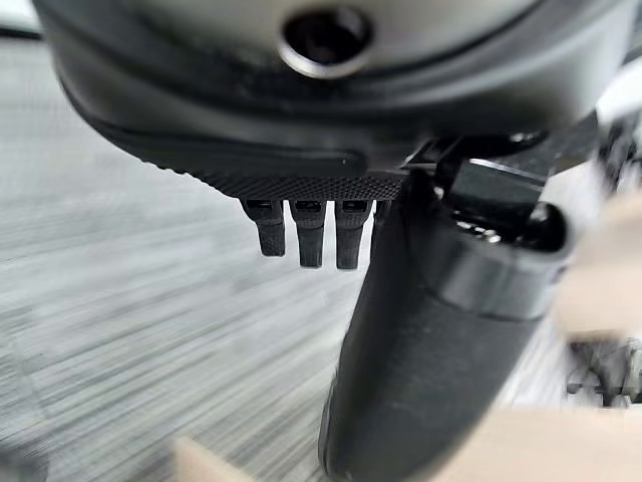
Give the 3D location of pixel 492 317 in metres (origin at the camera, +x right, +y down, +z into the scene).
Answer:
(0.028, 0.012, 0.054)

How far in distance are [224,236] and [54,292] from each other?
0.304 metres

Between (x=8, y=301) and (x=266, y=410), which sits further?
(x=266, y=410)

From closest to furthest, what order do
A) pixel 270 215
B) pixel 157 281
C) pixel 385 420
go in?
pixel 385 420 < pixel 270 215 < pixel 157 281

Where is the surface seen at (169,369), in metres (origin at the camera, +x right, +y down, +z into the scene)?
(-0.309, 0.216, 0.563)

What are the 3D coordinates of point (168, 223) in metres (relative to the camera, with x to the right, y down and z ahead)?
(-0.344, -0.060, 0.624)

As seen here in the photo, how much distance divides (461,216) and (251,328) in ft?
2.227

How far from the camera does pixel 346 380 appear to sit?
0.239 feet

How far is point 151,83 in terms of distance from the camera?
4.7 centimetres

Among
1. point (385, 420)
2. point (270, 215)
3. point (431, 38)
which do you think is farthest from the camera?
point (270, 215)

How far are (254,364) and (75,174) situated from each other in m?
0.493

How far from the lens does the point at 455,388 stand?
0.205ft

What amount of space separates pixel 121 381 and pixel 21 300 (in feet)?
0.644

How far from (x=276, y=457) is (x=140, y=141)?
73.5 centimetres

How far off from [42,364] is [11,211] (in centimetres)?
24.6

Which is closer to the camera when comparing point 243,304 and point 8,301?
point 8,301

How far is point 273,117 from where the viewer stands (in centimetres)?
5.0

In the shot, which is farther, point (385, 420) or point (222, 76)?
point (385, 420)

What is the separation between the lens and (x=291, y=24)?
0.135ft

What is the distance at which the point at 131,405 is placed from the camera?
515 mm

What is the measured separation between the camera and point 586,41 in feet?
0.124

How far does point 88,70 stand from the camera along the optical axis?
0.156 ft

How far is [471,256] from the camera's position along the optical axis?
50 millimetres
